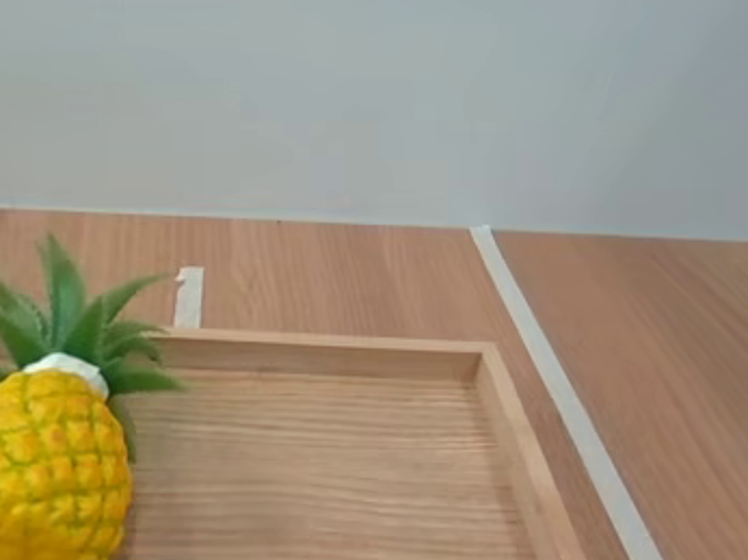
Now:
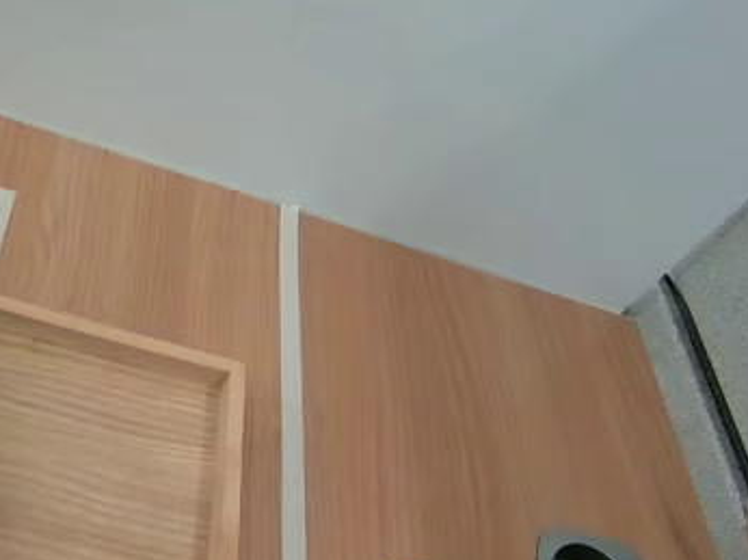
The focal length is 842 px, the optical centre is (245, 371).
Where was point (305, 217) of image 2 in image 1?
[499, 233]
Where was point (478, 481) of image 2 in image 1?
out of view
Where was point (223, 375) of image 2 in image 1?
[475, 358]
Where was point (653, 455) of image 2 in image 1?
out of view
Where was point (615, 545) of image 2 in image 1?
out of view
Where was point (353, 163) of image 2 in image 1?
[534, 157]
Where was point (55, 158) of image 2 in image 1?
[232, 236]
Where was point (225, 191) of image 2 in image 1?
[409, 229]
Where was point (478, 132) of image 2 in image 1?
[661, 79]
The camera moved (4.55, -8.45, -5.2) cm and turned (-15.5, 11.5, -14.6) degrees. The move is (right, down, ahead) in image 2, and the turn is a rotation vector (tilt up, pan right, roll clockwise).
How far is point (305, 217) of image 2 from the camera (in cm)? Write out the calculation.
Same point in image 1: (499, 233)
Lens distortion: small
Without the rotation = (499, 233) rotated by (15.5, -11.5, 14.6) degrees = (392, 48)
Parallax in y = 48 − 217 = -169 px
Pixels from centre = 48 − 371 = -323 px
Depth = (focal length × move down − pixels from centre × move ahead) / parallax = (842 × (-8.45) − (-323) × (-5.2)) / (-169) = (-7114.9 − 1679.6) / (-169) = -8794.5 / (-169) = 52.0 cm
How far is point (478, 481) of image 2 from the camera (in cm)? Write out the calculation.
Same point in image 1: out of view, so can't triangulate
Depth ≈ 44.7 cm
